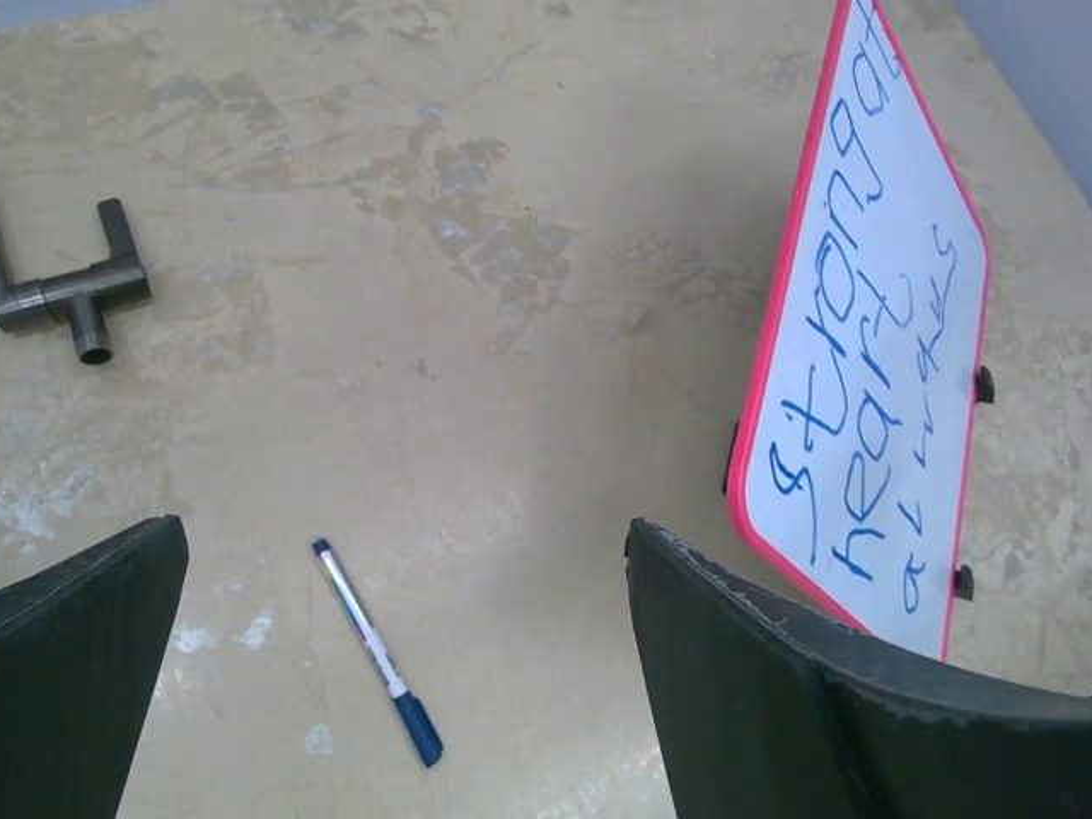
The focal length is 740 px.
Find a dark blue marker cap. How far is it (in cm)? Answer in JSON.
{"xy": [410, 708], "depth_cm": 41.5}
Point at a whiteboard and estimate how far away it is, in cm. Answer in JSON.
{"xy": [847, 461], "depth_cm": 37.6}
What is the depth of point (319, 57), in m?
0.547
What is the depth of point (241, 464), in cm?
44.5
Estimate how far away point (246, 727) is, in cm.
40.3
